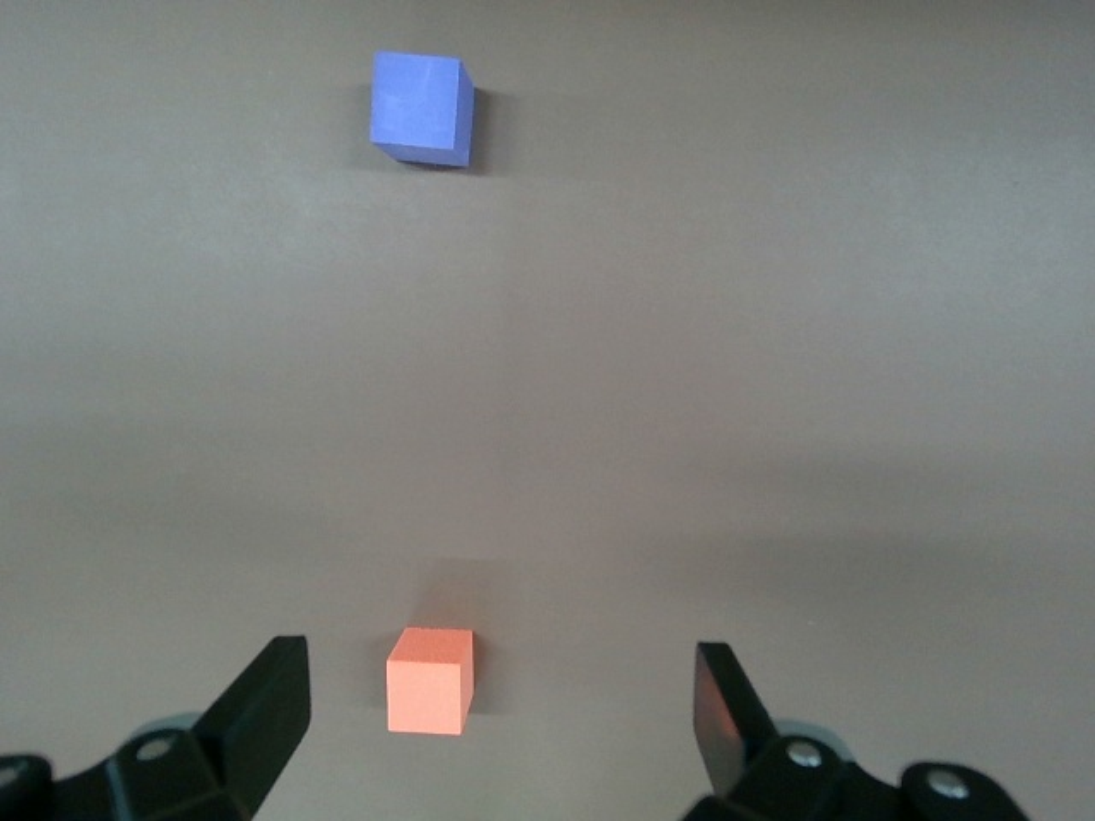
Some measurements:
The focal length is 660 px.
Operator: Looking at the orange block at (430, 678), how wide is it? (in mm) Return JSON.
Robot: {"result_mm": 75}
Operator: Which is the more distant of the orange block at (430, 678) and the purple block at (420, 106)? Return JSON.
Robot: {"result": "orange block"}
